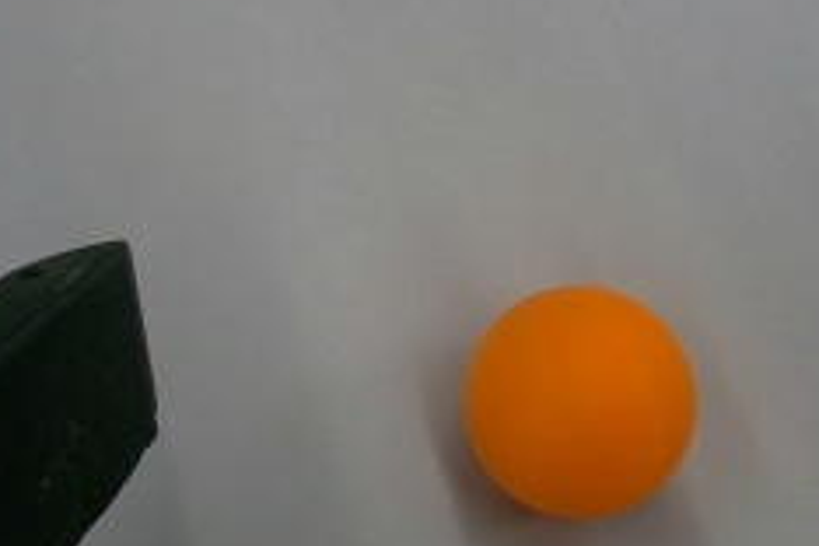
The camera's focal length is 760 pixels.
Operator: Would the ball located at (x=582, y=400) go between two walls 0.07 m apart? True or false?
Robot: True.
